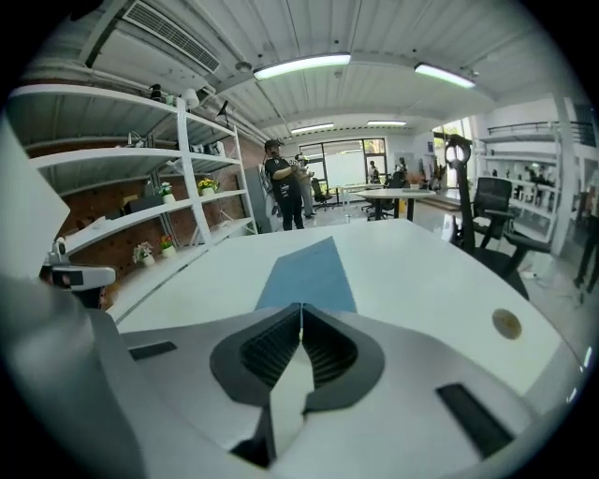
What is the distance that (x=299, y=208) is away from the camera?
2.267m

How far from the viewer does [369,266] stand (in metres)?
0.273

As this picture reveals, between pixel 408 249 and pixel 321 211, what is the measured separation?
4217 mm

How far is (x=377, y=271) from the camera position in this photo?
25.0 cm

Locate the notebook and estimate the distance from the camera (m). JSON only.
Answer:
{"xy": [310, 274], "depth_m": 0.236}

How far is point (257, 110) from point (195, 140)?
2.016m

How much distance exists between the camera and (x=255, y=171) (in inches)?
102.03

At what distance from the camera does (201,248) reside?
43.08 inches

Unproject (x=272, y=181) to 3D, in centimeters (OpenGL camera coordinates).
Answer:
(-39.9, 77.3, -188.6)

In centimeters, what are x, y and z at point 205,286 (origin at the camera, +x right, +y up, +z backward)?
(-22.9, -12.1, -28.9)

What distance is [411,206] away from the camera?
1.384m

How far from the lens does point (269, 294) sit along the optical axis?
0.747ft

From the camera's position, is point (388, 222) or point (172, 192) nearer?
point (388, 222)

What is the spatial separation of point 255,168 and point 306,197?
1.439 metres

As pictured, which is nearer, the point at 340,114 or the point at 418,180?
the point at 418,180

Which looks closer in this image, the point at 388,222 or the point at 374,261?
the point at 374,261

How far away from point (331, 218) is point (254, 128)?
2.918 metres

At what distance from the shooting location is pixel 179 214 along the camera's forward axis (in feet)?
4.706
